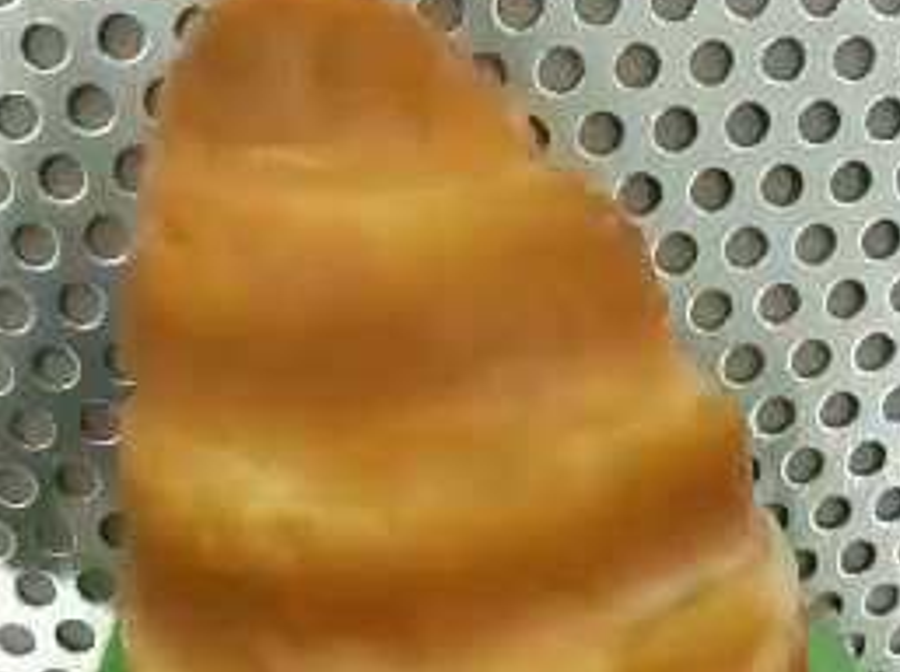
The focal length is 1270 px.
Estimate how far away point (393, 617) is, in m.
0.094
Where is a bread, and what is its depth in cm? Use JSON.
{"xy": [460, 600], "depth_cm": 9.3}
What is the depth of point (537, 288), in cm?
9.6
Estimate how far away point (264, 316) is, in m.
0.094
